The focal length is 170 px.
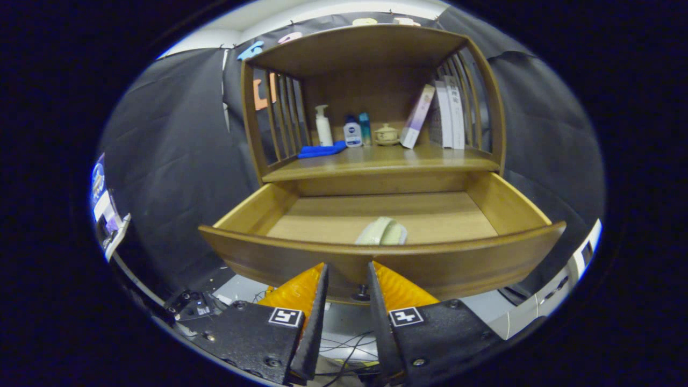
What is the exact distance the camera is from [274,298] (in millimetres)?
83

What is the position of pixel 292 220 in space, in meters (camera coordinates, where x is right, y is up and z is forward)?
(-0.139, -0.069, 0.405)

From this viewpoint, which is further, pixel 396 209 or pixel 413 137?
pixel 413 137

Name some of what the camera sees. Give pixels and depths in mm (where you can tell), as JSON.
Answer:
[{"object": "cloth", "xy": [321, 150], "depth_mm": 541}, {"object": "pump bottle", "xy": [323, 126], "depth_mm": 564}, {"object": "cabinet", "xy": [371, 48]}, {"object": "lidded cup", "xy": [386, 135], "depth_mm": 542}, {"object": "drawer", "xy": [376, 258], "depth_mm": 133}, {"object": "small knob", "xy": [360, 294]}]

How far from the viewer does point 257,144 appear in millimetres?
352

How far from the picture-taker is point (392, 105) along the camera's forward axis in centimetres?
54.2

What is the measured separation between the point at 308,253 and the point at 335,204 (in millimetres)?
308

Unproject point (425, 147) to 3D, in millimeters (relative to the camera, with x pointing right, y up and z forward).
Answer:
(244, 178, 489)

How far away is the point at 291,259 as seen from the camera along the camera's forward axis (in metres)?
0.161

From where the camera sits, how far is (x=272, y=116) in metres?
0.401

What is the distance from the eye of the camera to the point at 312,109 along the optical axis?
0.600 metres

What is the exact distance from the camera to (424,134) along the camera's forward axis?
0.569m

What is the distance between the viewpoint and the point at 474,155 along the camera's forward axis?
35.1cm

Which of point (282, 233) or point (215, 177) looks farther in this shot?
point (215, 177)

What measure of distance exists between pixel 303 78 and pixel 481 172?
0.710 m

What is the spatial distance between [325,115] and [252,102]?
34.4cm

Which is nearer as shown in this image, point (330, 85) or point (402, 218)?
point (402, 218)

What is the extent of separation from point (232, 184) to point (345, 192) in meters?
0.922
